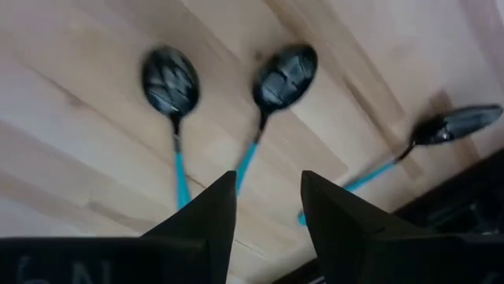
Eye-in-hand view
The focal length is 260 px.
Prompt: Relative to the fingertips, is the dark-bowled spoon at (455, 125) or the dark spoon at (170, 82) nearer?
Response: dark spoon

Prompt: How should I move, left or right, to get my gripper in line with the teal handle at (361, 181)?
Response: right

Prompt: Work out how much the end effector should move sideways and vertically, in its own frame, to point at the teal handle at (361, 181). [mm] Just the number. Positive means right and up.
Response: 84, -55

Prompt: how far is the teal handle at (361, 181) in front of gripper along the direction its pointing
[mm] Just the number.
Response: 97

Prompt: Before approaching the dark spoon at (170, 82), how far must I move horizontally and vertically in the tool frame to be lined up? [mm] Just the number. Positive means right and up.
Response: -56, 35

